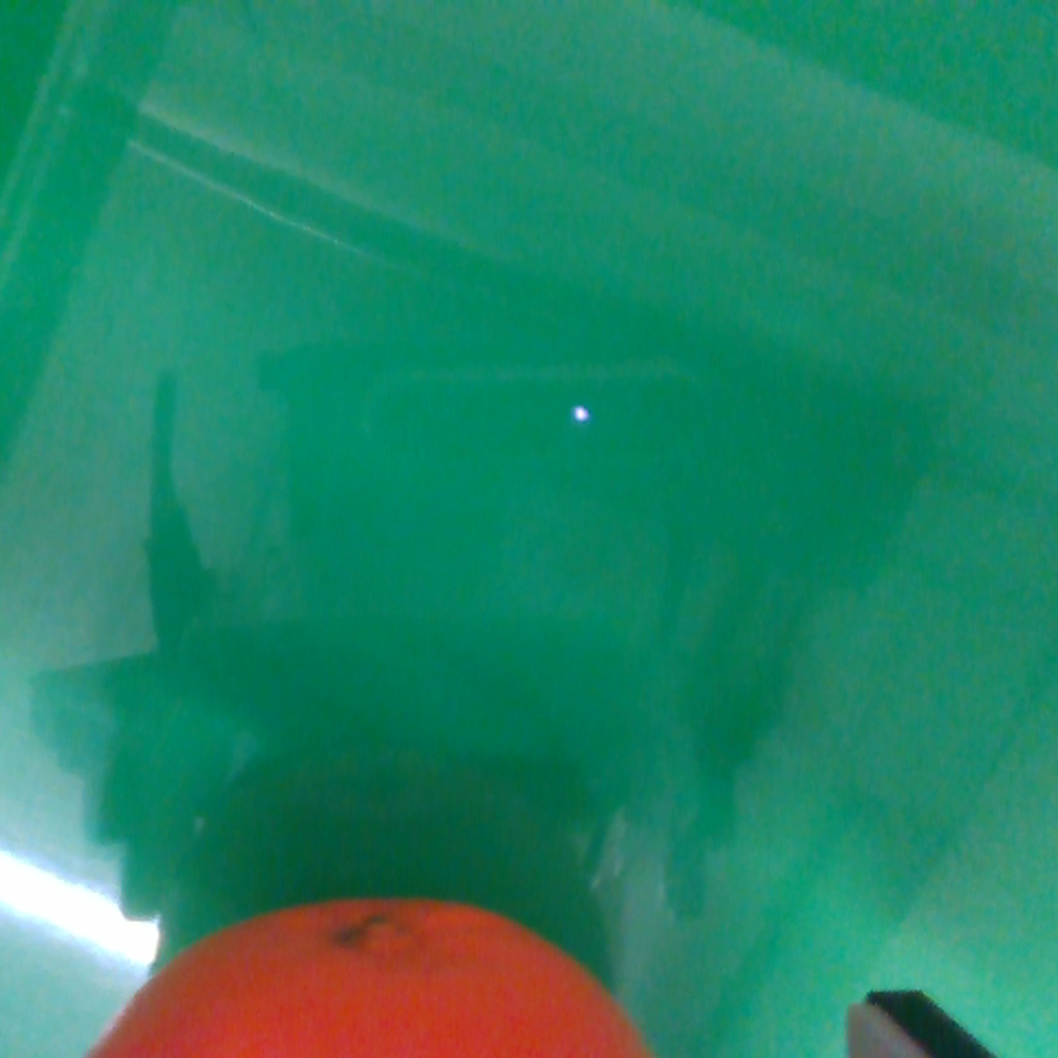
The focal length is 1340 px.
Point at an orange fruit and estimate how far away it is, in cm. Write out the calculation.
Location: (347, 979)
Opposite edges: (150, 978), (594, 978)
Size in the image = 594 - 150 = 444 px
True size ≈ 4.8 cm
Distance = focal length × true size / size in the image = 1340 × 4.8 / 444 = 14.5 cm
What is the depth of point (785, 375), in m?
0.175
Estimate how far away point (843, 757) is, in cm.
18.0
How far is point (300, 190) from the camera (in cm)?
17.3
